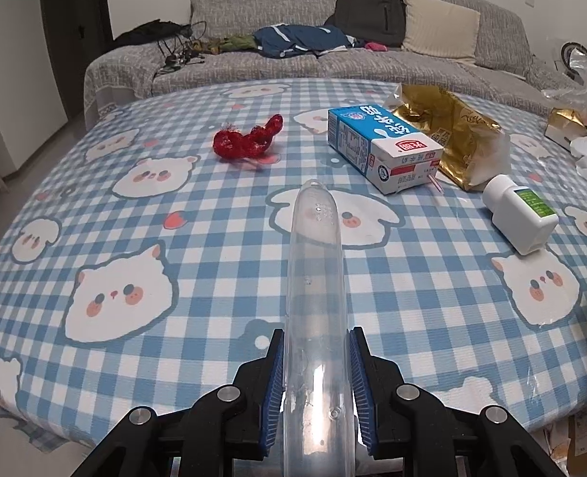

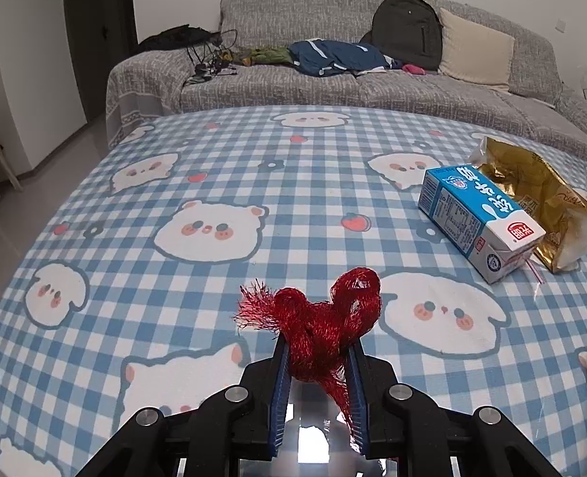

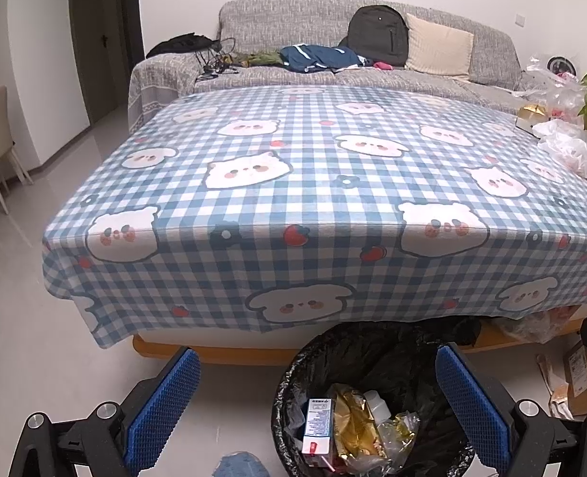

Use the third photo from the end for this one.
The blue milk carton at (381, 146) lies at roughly 23.5 centimetres from the camera.
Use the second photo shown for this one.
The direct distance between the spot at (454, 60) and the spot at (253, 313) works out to 150.8 centimetres.
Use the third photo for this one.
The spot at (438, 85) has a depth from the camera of 109.7 centimetres.
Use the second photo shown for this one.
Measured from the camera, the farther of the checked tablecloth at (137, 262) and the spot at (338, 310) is the checked tablecloth at (137, 262).
